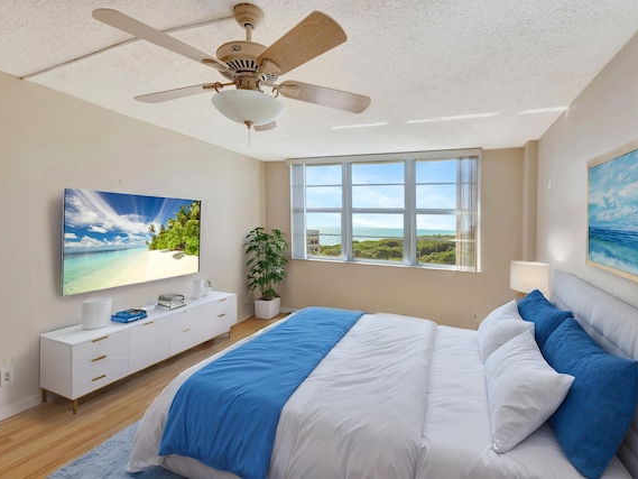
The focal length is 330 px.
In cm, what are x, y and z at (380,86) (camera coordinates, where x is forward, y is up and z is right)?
(237, 112, 46)

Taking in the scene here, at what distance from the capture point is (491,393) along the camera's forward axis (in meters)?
1.61

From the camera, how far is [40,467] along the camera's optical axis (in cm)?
203

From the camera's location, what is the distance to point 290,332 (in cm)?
256

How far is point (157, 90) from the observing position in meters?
2.51

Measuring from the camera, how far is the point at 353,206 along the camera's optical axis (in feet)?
16.3

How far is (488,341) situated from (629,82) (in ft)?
5.47

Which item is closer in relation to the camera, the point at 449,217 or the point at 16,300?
the point at 16,300

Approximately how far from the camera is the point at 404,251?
15.4 feet

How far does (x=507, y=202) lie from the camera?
4094 mm

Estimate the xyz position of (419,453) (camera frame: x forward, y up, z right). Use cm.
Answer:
(134, -89, 42)

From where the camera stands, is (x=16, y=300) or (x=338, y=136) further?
(x=338, y=136)

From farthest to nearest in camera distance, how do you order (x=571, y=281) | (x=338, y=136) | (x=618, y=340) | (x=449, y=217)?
1. (x=449, y=217)
2. (x=338, y=136)
3. (x=571, y=281)
4. (x=618, y=340)

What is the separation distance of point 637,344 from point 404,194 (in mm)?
3528

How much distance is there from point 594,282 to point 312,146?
3.24m

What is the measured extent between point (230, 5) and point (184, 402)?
2.01 meters

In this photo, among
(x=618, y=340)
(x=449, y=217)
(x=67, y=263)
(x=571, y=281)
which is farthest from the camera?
(x=449, y=217)

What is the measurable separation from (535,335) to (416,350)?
74 centimetres

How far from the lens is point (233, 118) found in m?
1.60

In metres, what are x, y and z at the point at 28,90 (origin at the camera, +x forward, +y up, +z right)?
(2.55, 1.12, -2.17)

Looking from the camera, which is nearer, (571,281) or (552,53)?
(552,53)

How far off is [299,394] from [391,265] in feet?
10.5

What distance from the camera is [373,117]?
3.03 meters
